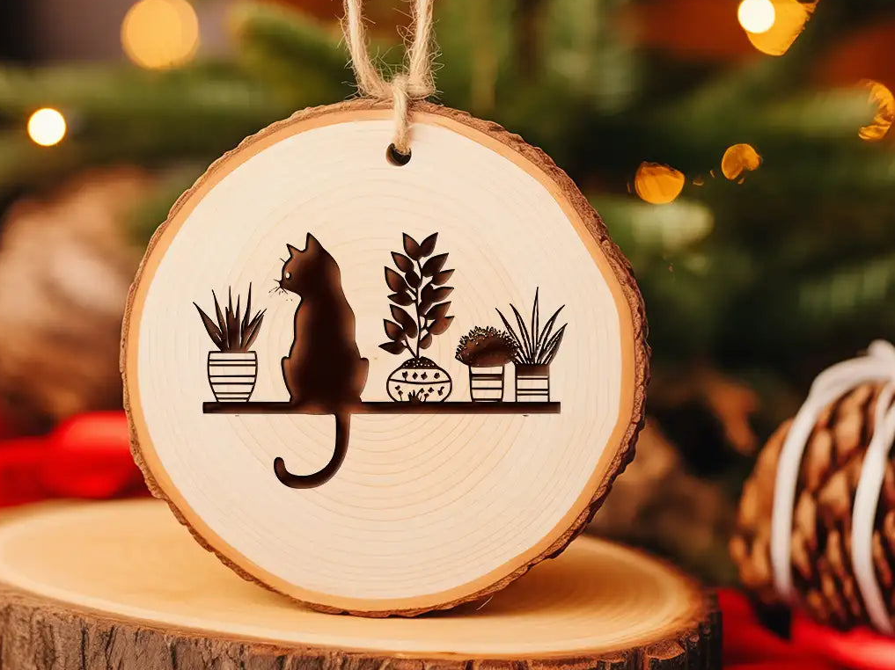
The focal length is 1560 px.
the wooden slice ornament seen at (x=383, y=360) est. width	3.5 inches.
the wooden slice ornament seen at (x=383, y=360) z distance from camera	10.4 inches.
